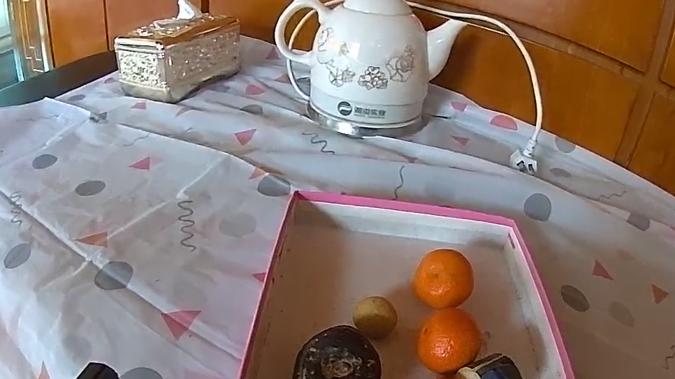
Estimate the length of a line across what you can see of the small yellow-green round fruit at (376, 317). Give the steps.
Actual size ≈ 2.8 cm
Opposite edges: (359, 300), (391, 333)
Size in the image = √((391 − 359)² + (333 − 300)²) = 46 px
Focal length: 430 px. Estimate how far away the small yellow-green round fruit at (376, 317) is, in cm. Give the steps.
Distance from the camera = focal length × actual size / size in the image = 430 × 2.8 / 46 = 26.2 cm
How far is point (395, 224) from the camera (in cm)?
33.9
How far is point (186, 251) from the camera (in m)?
0.320
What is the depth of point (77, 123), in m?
0.499
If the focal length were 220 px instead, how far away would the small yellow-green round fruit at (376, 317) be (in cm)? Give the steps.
Distance from the camera = focal length × actual size / size in the image = 220 × 2.8 / 46 = 13.4 cm
